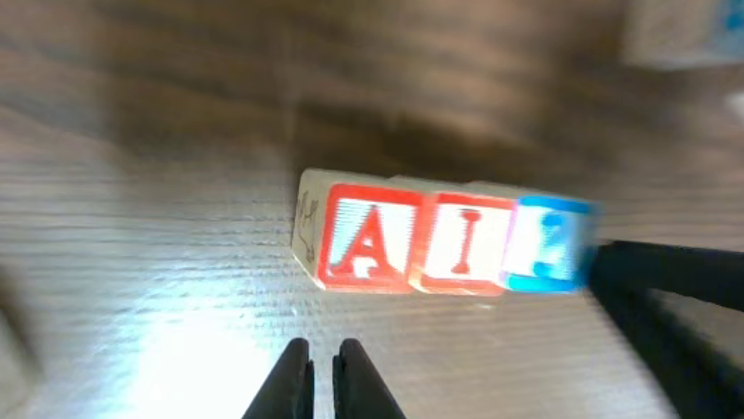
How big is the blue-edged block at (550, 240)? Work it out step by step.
Real span ≈ 3.0 cm
Opposite edges: (545, 291), (555, 198)
Apparent span = √((555 − 545)² + (291 − 198)²) = 94 px
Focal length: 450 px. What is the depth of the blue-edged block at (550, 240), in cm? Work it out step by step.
Distance = focal length × real span / apparent span = 450 × 3.0 / 94 = 14.4 cm
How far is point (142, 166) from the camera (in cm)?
13.2
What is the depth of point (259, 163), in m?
0.141
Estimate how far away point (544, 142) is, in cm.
17.1
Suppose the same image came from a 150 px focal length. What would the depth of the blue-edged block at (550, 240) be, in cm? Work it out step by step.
Distance = focal length × real span / apparent span = 150 × 3.0 / 94 = 4.8 cm
